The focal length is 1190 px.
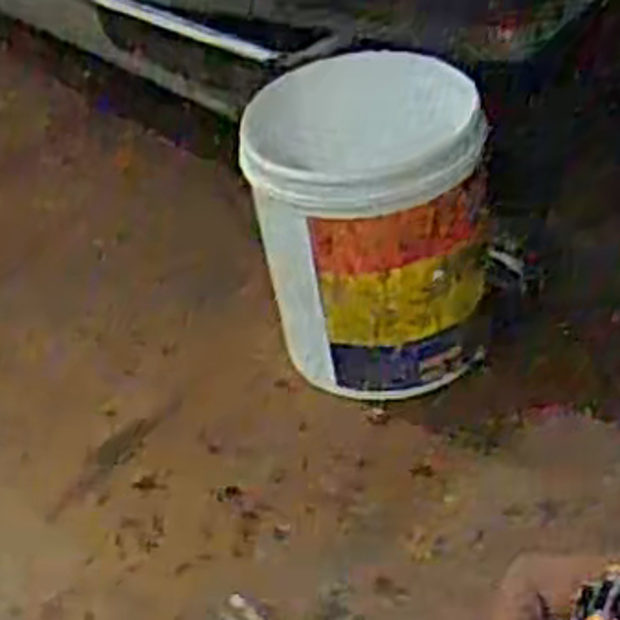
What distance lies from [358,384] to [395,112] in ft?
0.418

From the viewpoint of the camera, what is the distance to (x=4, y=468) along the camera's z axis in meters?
0.566

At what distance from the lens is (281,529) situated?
512mm

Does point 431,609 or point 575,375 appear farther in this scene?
point 575,375

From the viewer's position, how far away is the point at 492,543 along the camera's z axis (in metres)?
0.494

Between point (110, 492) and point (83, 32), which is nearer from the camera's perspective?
point (110, 492)

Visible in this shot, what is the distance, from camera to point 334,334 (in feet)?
1.753

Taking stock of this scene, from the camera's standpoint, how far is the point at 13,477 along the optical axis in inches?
22.10

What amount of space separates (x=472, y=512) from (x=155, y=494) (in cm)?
14.3

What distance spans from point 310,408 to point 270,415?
0.064ft

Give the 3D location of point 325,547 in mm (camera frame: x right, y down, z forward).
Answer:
(7, 100, 500)

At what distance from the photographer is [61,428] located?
1.910 ft

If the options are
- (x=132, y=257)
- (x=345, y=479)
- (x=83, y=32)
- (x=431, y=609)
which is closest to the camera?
(x=431, y=609)

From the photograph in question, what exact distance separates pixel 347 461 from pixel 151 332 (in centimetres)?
15.5

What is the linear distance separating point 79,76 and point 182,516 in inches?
15.73

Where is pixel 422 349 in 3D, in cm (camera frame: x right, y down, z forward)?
(5.2, 1.8, 55.0)

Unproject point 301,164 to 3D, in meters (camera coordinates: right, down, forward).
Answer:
(-0.003, -0.061, 0.500)

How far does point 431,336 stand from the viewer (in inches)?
21.51

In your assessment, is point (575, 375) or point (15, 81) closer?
point (575, 375)

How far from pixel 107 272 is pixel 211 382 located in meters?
0.118

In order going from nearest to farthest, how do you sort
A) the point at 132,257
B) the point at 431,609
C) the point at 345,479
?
the point at 431,609, the point at 345,479, the point at 132,257

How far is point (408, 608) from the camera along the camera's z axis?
0.475m

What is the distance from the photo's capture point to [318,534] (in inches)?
19.94
